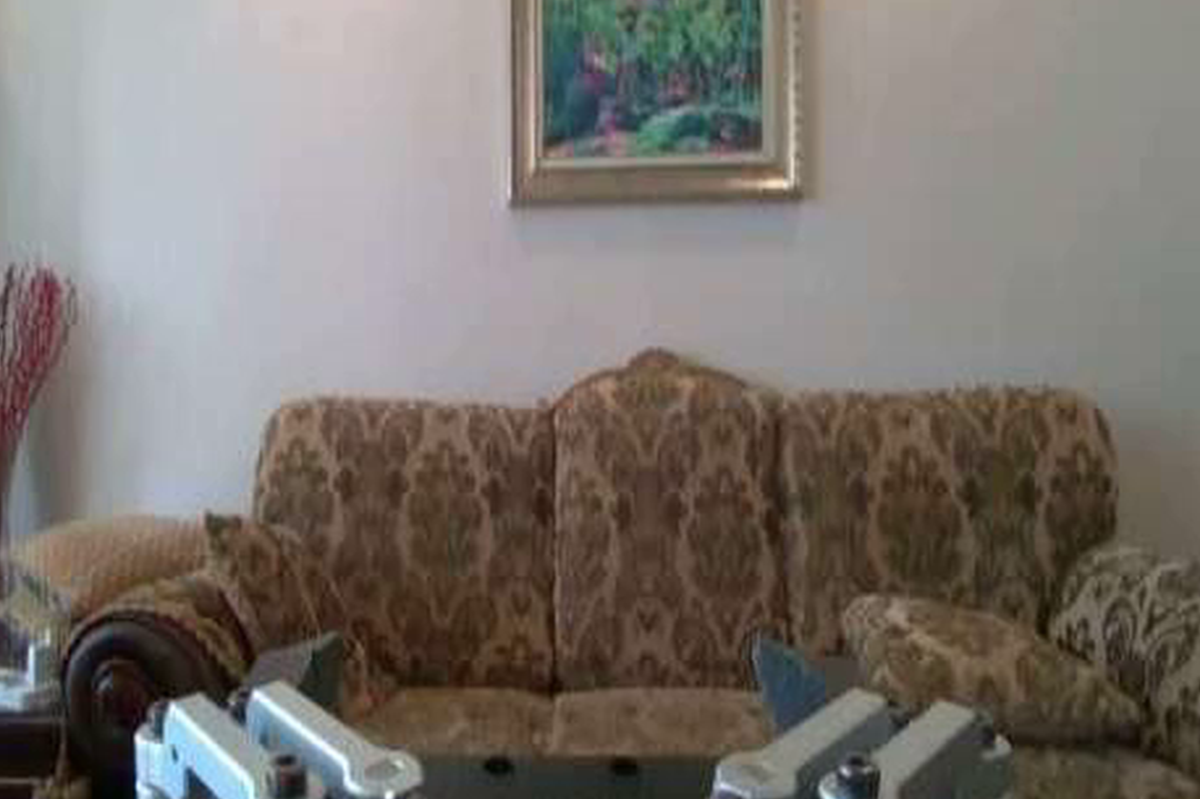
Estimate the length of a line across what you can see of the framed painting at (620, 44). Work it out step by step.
True span ≈ 76.0 cm
Edge pixels: (514, 47), (797, 41)
Span in pixels = √((797 - 514)² + (47 - 41)²) = 283 px
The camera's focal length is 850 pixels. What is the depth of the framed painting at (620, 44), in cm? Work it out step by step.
Depth = focal length · true span / span in pixels = 850 · 76.0 / 283 = 228.3 cm
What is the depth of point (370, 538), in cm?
200.0
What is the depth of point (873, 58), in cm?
226.7
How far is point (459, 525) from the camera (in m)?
1.999
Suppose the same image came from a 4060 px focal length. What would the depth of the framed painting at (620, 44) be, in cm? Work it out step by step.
Depth = focal length · true span / span in pixels = 4060 · 76.0 / 283 = 1090.3 cm
